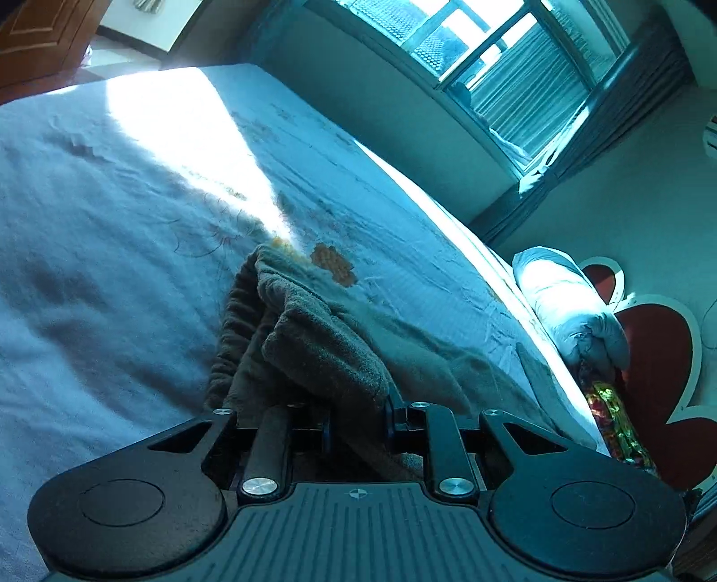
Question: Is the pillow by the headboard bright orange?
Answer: No, the pillow is pale blue or white.

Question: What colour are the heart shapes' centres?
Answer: The centres of the heart shapes are dark red.

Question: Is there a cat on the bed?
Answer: No, there isn't.

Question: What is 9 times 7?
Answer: 63

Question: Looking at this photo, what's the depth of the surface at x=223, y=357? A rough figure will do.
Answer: 0.17 m

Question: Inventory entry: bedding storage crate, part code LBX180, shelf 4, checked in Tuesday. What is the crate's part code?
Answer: LBX180

